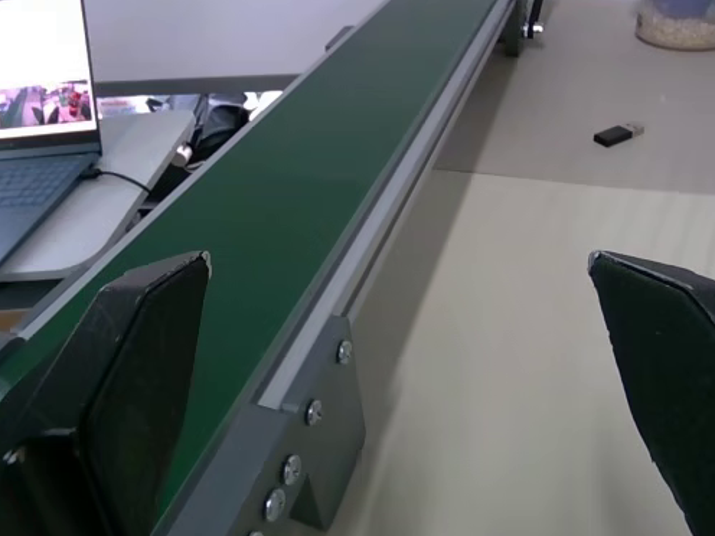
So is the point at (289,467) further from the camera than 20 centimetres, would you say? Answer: nope
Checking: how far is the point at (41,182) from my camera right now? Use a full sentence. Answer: In this image, the depth of the point at (41,182) is roughly 59.8 centimetres.
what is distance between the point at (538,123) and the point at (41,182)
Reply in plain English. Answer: Straight-line distance, the point at (538,123) to the point at (41,182): 50.6 centimetres.
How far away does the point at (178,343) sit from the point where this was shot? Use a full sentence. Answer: Along the camera's viewing axis, the point at (178,343) is 8.5 centimetres out.
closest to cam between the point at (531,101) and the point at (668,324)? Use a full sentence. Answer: Between the point at (531,101) and the point at (668,324), the lens is nearest to the point at (668,324).
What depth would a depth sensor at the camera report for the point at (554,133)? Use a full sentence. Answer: Relative to the camera, the point at (554,133) sits at a depth of 39.1 centimetres.
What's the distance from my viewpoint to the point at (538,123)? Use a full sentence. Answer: Looking through the camera, the point at (538,123) is about 40.5 centimetres away.
